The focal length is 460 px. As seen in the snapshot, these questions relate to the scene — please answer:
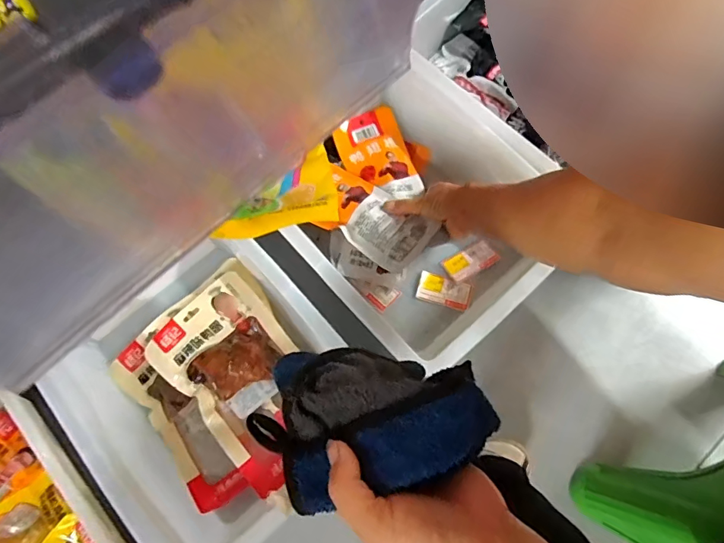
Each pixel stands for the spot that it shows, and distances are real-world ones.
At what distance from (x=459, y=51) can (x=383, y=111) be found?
164 millimetres

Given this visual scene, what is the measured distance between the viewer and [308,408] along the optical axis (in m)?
0.278

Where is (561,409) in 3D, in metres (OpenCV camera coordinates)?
(0.311, 0.215, 0.712)

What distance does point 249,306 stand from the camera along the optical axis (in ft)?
1.880

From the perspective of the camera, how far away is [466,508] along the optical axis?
0.241 m

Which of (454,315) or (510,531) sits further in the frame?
(454,315)

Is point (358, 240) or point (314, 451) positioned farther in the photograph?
point (358, 240)

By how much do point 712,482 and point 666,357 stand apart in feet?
0.813

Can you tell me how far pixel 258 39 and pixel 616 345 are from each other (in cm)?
68.6

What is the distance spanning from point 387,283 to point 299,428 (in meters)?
0.346

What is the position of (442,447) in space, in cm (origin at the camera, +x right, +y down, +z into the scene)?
(4.3, 9.5, 24.4)

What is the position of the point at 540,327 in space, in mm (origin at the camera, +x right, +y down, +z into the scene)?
(281, 88, 718)

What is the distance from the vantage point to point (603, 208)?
0.315 meters

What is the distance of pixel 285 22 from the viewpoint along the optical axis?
0.587m

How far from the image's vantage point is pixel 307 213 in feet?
1.069

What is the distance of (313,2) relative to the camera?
1.858 feet

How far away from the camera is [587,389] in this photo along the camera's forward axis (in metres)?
0.706

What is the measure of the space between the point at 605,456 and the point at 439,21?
2.273ft

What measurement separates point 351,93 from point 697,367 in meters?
0.654

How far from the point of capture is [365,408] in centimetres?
25.9

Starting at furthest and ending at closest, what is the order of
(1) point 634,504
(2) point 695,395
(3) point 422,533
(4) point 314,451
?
(2) point 695,395 → (1) point 634,504 → (4) point 314,451 → (3) point 422,533

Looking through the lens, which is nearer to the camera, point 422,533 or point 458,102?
point 422,533

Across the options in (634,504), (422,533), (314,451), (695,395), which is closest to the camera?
(422,533)
